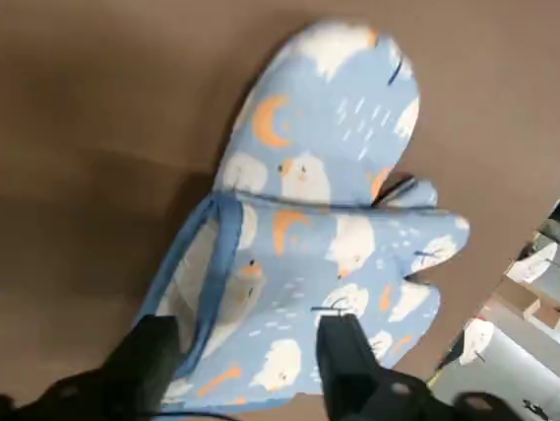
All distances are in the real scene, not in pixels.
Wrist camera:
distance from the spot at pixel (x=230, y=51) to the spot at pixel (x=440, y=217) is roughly 168 mm
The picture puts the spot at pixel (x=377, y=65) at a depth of 185 mm.
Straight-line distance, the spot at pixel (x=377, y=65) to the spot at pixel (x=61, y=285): 191 mm.
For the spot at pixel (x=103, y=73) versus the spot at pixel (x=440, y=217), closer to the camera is the spot at pixel (x=103, y=73).
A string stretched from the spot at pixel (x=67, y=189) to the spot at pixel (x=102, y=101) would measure 43 mm.
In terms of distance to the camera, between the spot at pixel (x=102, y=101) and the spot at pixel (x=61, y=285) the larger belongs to the spot at pixel (x=61, y=285).
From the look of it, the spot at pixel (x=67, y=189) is 168 mm from the camera.
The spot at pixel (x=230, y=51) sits 172 mm from the camera.
